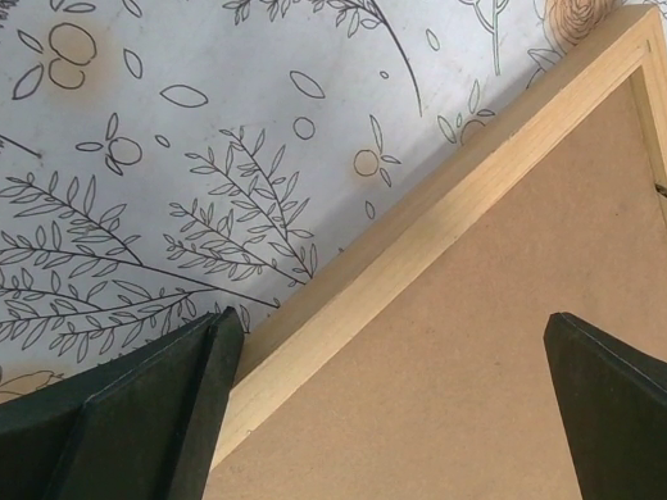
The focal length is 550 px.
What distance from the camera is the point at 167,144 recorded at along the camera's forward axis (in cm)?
13.6

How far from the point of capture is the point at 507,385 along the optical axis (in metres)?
0.21

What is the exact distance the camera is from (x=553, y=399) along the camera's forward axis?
22.7 cm

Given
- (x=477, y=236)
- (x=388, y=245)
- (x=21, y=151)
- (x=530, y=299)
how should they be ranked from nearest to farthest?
(x=21, y=151) < (x=388, y=245) < (x=477, y=236) < (x=530, y=299)

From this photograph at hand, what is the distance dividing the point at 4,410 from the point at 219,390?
0.06 m

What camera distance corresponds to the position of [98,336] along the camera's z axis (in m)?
0.14

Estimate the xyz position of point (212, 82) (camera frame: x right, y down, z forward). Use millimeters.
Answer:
(-29, -40, 137)

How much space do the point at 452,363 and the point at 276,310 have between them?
69mm

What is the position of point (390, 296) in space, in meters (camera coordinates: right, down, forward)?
(0.017, 0.014, 0.162)

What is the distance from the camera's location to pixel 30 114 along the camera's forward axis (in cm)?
12.3

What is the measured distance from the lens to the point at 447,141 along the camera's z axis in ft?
0.57

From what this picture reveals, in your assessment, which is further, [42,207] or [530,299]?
[530,299]

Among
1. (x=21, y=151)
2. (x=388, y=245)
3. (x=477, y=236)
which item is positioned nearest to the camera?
(x=21, y=151)

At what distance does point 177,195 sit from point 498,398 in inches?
5.57

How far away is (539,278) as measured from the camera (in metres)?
0.20

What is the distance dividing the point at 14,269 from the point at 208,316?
1.69 inches

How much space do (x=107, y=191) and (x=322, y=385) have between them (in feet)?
0.26

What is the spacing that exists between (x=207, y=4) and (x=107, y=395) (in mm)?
90

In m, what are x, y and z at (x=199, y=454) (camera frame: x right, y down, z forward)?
(-0.030, 0.046, 0.127)

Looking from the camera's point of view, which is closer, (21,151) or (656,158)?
(21,151)

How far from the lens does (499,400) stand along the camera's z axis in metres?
0.21

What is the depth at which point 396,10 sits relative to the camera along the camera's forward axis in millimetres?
153

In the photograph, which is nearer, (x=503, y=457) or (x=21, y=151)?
(x=21, y=151)
